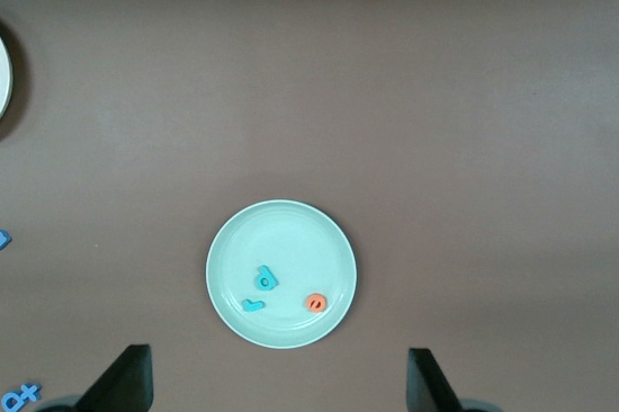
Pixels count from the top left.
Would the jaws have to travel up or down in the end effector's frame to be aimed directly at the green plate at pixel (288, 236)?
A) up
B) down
B)

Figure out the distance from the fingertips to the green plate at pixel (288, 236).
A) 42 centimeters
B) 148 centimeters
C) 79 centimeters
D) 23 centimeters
A)

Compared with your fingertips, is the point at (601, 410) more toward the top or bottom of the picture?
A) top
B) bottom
B)

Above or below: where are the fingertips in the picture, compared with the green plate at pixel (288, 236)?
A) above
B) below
B)

